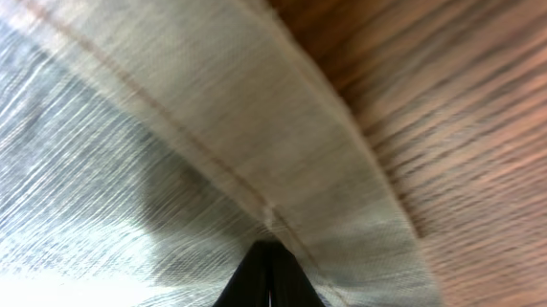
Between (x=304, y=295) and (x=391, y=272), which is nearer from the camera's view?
(x=304, y=295)

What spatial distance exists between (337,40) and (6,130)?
89 mm

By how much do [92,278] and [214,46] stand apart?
0.094 metres

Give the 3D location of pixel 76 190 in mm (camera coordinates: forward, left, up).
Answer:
(90, 58, -11)

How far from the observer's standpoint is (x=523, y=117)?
7.3cm

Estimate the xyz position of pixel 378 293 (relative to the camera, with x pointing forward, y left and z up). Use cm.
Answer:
(10.7, -3.6, -4.7)

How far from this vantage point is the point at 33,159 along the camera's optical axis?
8.5cm

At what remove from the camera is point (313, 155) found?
0.262 ft

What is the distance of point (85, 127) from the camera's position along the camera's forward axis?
80mm

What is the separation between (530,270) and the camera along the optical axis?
99 millimetres

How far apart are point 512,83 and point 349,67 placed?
0.037 metres

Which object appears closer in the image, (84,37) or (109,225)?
(84,37)

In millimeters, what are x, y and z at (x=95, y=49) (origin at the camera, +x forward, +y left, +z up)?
(70, 41, 24)

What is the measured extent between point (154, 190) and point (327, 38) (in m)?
0.061

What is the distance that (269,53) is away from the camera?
68 millimetres

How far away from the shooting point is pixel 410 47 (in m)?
0.067

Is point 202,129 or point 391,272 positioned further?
point 391,272

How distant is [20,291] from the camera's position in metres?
0.116

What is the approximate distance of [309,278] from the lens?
10.4cm

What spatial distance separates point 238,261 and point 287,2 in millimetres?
77
